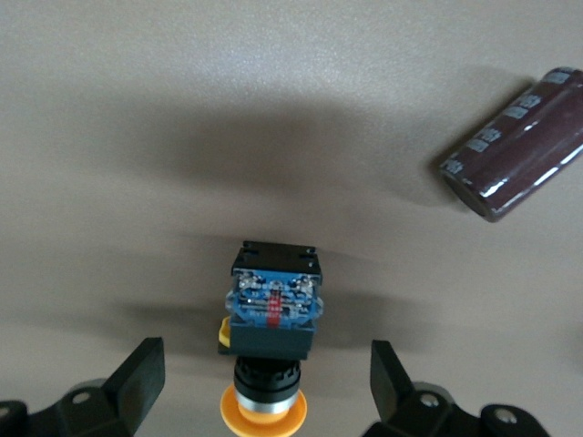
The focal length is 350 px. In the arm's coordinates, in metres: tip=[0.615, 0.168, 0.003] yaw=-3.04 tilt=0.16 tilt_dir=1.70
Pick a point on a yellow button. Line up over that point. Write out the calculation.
Yellow button: pixel (271, 341)
Where the gripper would land: (270, 348)
Error right in the image ≈ 0.002 m
Error up in the image ≈ 0.019 m
Image right, in the arm's axes = (cos(yaw), sin(yaw)) = (cos(-3.04), sin(-3.04)) = (-0.995, -0.101)
Image up, in the arm's axes = (-sin(yaw), cos(yaw)) = (0.101, -0.995)
Move = error right * image right + error up * image up = 0.002 * (-0.995, -0.101) + 0.019 * (0.101, -0.995) = (0.000, -0.019) m
New position = tip + move = (0.615, 0.168) + (0.000, -0.019) = (0.615, 0.149) m
Length of the move = sqrt(0.000^2 + (-0.019)^2) = 0.019 m
Lined up to begin with (within 0.02 m)? 0.019 < 0.02, so yes
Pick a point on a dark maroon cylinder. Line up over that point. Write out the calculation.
Dark maroon cylinder: pixel (514, 141)
Where the gripper would land: (270, 348)
Error right in the image ≈ 0.088 m
Error up in the image ≈ 0.095 m
Image right, in the arm's axes = (cos(yaw), sin(yaw)) = (cos(-3.04), sin(-3.04)) = (-0.995, -0.101)
Image up, in the arm's axes = (-sin(yaw), cos(yaw)) = (0.101, -0.995)
Move = error right * image right + error up * image up = 0.088 * (-0.995, -0.101) + 0.095 * (0.101, -0.995) = (-0.078, -0.103) m
New position = tip + move = (0.615, 0.168) + (-0.078, -0.103) = (0.537, 0.065) m
Length of the move = sqrt((-0.078)^2 + (-0.103)^2) = 0.129 m
Lined up to begin with (within 0.02 m)? 0.129 >= 0.02, so no
